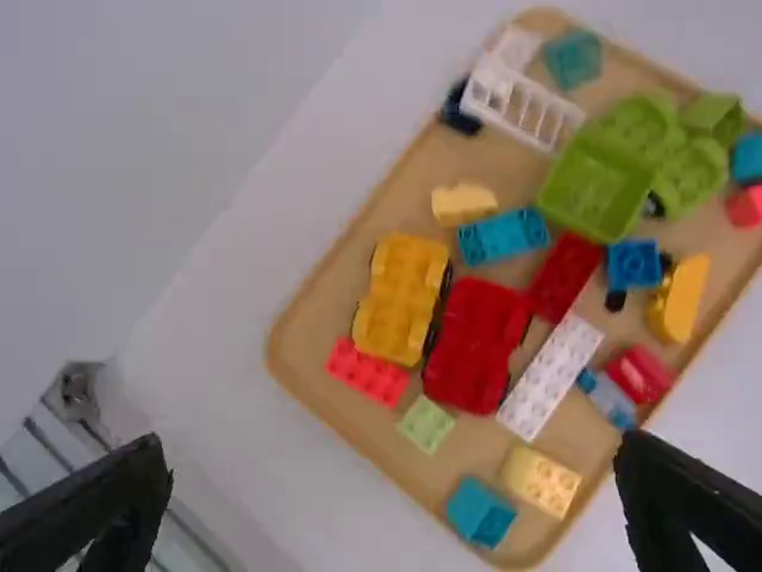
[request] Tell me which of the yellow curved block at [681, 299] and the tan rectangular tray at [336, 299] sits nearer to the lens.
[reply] I'd say the yellow curved block.
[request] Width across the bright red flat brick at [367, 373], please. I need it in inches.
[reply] 1.1 in wide.
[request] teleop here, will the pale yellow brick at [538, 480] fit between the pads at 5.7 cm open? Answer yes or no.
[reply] yes
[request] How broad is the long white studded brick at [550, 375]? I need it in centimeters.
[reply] I'd say 3.4 cm.
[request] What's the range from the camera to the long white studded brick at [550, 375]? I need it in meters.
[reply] Roughly 0.341 m from the viewpoint.
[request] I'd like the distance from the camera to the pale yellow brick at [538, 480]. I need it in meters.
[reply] It's 0.328 m away.
